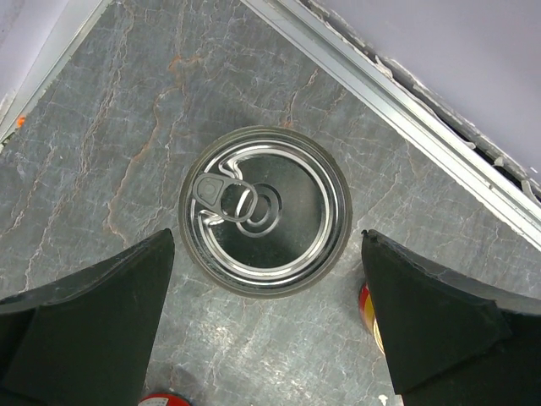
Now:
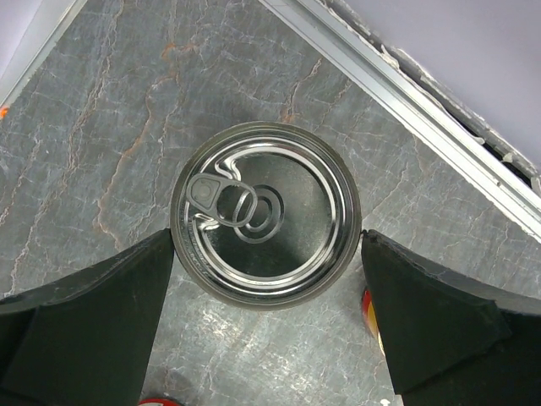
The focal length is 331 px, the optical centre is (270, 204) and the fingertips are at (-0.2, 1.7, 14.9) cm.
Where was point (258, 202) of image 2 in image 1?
[258, 199]
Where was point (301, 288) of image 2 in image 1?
[298, 279]
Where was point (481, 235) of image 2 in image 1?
[472, 235]
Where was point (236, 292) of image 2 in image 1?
[238, 282]
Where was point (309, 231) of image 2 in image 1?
[305, 226]
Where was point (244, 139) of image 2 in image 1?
[245, 141]
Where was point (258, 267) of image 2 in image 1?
[258, 259]
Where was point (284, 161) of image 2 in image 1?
[282, 161]
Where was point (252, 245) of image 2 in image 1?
[253, 239]
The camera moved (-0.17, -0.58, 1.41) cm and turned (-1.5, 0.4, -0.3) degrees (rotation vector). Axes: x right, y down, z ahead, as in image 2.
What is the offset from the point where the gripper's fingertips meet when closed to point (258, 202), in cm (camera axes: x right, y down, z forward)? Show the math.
Match in image 1: (258, 199)
Lens distortion: small
Without the rotation = (258, 199) rotated by (1.5, -0.4, 0.3) degrees = (256, 190)
Parallax in y = 190 − 202 = -12 px
Pixels from centre = 190 − 204 = -14 px
Depth = (focal length × move down − pixels from centre × move ahead) ÷ parallax = (331 × (-0.58) − (-14) × 1.41) ÷ (-12) = (-191.98 − (-19.74)) ÷ (-12) = -172.24 ÷ (-12) = 14.4 cm
Right of the camera = (x − centre x) × depth ÷ focal length = (258 − 270) × 14.4 ÷ 331 = -0.5 cm
Down from the camera = (y − centre y) × depth ÷ focal length = (202 − 204) × 14.4 ÷ 331 = -0.1 cm
Offset = (right, down, depth) − fingertips = (-0.5, -0.1, 14.4) − (-0.2, 1.7, 14.9) = (-0.3, -1.8, -0.5) cm
Would closing now pinch that exact spot? maybe
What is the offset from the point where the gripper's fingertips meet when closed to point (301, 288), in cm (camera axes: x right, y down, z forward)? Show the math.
Match in image 1: (298, 279)
Lens distortion: small
Without the rotation = (298, 279) rotated by (1.5, -0.4, 0.3) degrees = (295, 270)
Parallax in y = 270 − 288 = -18 px
Pixels from centre = 270 − 204 = 66 px
Depth = (focal length × move down − pixels from centre × move ahead) ÷ parallax = (331 × (-0.58) − 66 × 1.41) ÷ (-18) = (-191.98 − 93.06) ÷ (-18) = -285.04 ÷ (-18) = 15.8 cm
Right of the camera = (x − centre x) × depth ÷ focal length = (301 − 270) × 15.8 ÷ 331 = 1.5 cm
Down from the camera = (y − centre y) × depth ÷ focal length = (288 − 204) × 15.8 ÷ 331 = 4.0 cm
Offset = (right, down, depth) − fingertips = (1.5, 4.0, 15.8) − (-0.2, 1.7, 14.9) = (1.7, 2.3, 0.9) cm
Would closing now pinch that exact spot? no
